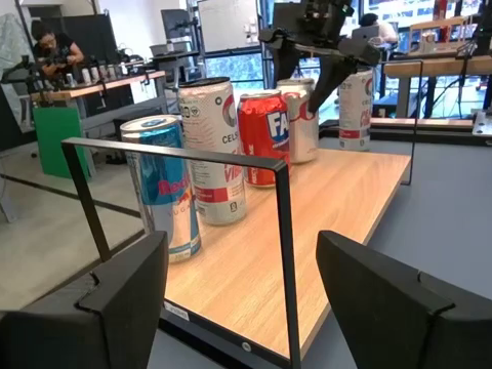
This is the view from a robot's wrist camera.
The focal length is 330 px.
Project the fingertip-to-red can at pixel column 263, row 123 vector onto the approach axis: how long is it in centimetres? A rough figure will do. Answer in a sentence.
The along-axis distance from the fingertips to the red can at pixel column 263, row 123 works out to 32 cm.

Measure the sideways offset of the red can at pixel column 263, row 123 from the jaws. Report lengths in centimetres. A rough figure will do. Answer in a sentence.
Measured left/right from the fingertips, the red can at pixel column 263, row 123 sits 6 cm right.

